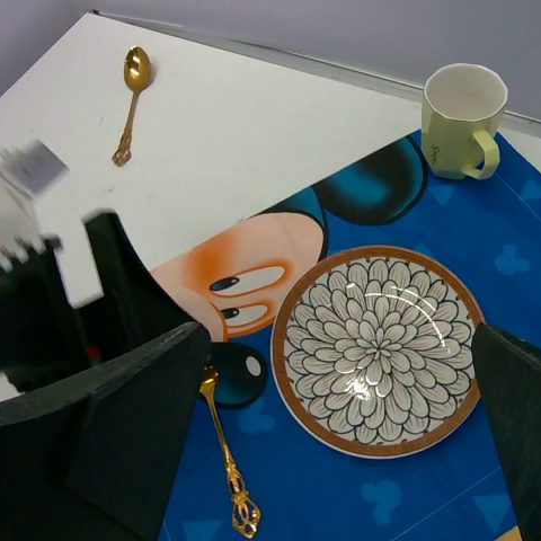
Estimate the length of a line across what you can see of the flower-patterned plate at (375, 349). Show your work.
Actual size ≈ 20.4 cm
Edges: (373, 458), (379, 246)
Apparent size = √((379 - 373)² + (458 - 246)²) = 212 px
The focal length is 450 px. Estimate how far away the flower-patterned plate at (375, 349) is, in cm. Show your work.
Distance = focal length · actual size / apparent size = 450 · 20.4 / 212 = 43.3 cm
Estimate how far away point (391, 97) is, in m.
0.601
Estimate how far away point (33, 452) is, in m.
0.067
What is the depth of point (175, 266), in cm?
51.3
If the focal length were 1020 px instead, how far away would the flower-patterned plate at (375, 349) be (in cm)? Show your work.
Distance = focal length · actual size / apparent size = 1020 · 20.4 / 212 = 98.2 cm
